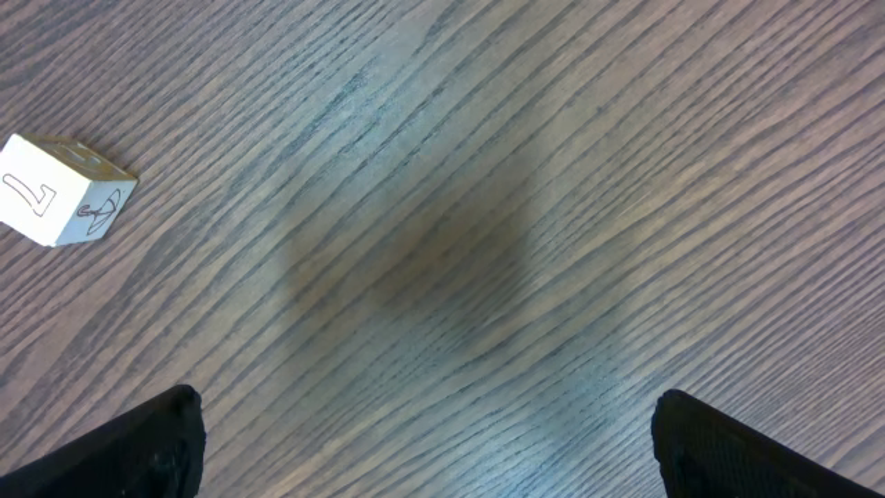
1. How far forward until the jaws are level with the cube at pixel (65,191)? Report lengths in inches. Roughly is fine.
About 3 inches.
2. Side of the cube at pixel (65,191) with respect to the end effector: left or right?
Left.
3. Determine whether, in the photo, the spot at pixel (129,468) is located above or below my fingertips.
Below.
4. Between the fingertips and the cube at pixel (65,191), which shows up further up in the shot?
The cube at pixel (65,191).
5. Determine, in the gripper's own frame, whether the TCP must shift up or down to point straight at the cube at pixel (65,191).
Up.
